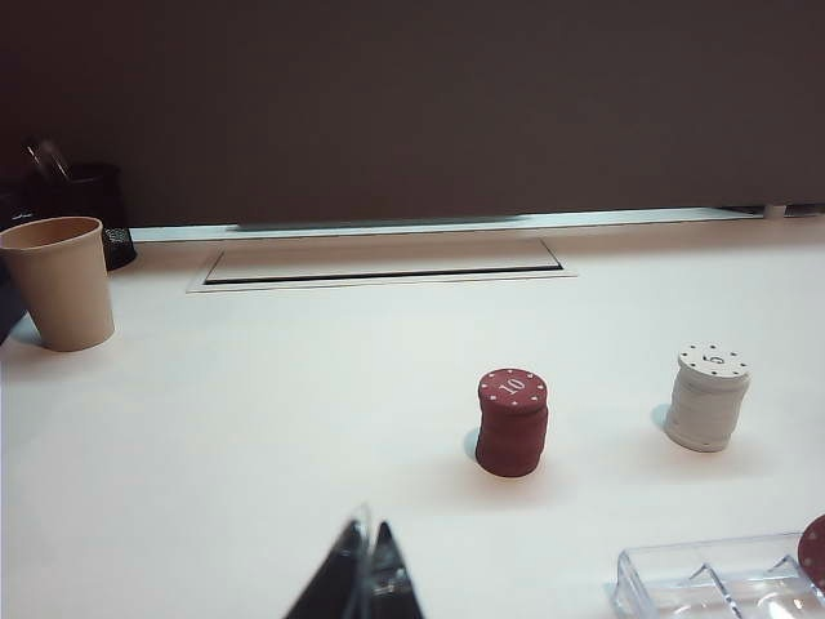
Compared with the fingertips, the tan paper cup sits off to the side by 27 cm left.
In the gripper's forward direction, the gap from the tips to the tan paper cup measures 34 cm.
